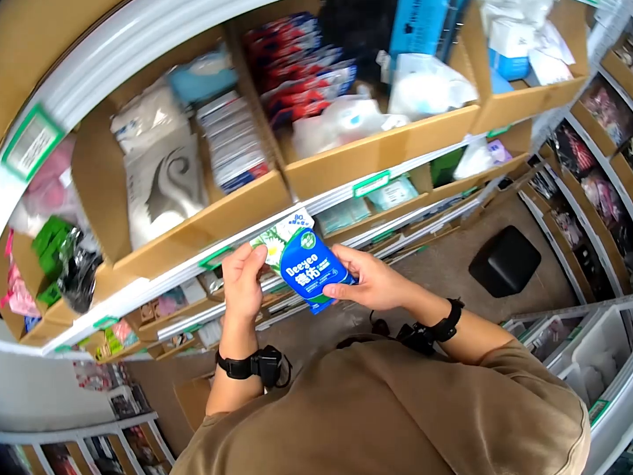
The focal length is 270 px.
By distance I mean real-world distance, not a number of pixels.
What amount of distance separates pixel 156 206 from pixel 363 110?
1.180ft

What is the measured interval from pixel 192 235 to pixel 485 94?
1.583 feet

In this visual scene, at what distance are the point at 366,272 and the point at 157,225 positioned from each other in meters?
0.33

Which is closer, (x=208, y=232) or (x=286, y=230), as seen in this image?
(x=286, y=230)

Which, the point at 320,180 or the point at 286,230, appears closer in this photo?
the point at 286,230

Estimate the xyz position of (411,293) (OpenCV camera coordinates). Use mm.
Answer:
(131, 80, 358)

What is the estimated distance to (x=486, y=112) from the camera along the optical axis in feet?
1.11

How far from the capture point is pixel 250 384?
38.4 centimetres

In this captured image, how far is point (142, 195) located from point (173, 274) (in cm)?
15.1

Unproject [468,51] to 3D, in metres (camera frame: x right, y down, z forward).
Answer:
(0.219, -0.281, 0.289)

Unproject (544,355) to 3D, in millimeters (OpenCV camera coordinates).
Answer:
(1044, 584, 849)

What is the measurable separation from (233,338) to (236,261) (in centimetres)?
11.7

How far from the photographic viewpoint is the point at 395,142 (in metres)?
0.34

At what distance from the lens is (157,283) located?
0.43 m

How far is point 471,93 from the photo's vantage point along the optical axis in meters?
0.31

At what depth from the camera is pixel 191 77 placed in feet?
1.46

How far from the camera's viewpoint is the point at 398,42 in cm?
32.3

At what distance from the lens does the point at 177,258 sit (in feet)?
1.31

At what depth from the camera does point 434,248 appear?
158.5cm

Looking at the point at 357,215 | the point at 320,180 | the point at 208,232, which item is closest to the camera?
the point at 208,232

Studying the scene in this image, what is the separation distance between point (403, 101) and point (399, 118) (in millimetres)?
28

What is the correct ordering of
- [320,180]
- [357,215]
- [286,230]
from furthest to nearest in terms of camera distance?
1. [357,215]
2. [320,180]
3. [286,230]
